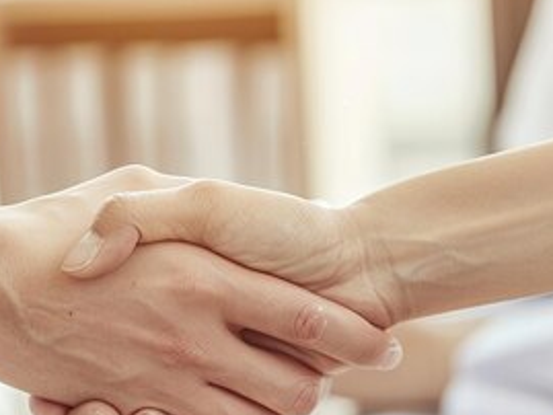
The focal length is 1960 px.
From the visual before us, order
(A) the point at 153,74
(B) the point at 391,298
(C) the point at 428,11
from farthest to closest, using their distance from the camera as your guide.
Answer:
1. (C) the point at 428,11
2. (A) the point at 153,74
3. (B) the point at 391,298

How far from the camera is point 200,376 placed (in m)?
1.18

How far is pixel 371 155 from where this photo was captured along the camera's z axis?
3.26 metres

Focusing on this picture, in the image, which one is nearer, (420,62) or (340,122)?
(340,122)

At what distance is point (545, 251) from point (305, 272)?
150 mm

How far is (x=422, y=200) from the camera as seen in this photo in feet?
3.69

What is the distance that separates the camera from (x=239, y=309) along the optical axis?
115cm

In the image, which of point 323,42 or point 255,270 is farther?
point 323,42

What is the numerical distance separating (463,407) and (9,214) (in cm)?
34

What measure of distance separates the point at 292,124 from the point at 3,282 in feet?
5.83

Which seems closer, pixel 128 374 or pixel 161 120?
pixel 128 374

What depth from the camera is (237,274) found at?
1.15 meters

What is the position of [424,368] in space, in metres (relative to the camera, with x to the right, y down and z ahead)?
(0.10, 0.11, 1.37)

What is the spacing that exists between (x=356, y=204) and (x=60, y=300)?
185mm

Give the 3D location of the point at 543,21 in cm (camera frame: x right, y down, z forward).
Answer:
(21, -15, 155)

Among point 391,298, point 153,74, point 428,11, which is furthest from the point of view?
point 428,11

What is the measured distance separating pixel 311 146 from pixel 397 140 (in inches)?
36.3

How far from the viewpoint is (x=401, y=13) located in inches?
141

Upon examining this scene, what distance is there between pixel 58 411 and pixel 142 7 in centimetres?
184

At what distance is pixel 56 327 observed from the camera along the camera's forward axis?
3.77ft

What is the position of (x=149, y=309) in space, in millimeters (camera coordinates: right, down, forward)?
(-75, 60, 1153)

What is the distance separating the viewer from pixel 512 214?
109 centimetres

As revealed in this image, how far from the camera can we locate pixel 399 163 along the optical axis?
373 centimetres
